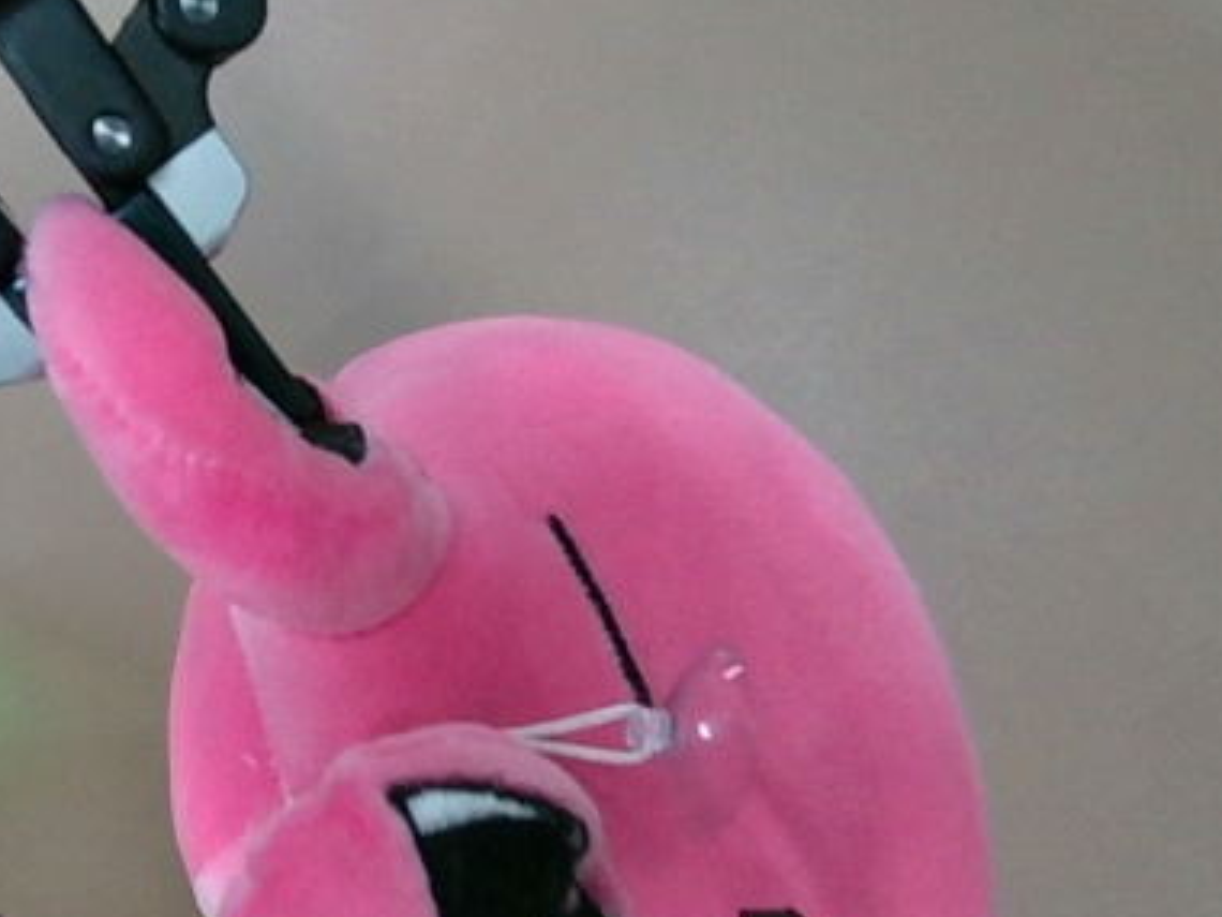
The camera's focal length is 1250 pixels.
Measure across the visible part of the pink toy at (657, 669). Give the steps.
Actual size ≈ 14.2 cm
Endpoints: (171, 761), (924, 620)
Apparent size = √((924 − 171)² + (761 − 620)²) = 766 px
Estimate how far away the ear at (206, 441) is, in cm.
18.8
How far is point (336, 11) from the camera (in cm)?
89.0
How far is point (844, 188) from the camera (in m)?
0.630
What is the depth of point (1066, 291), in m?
0.554
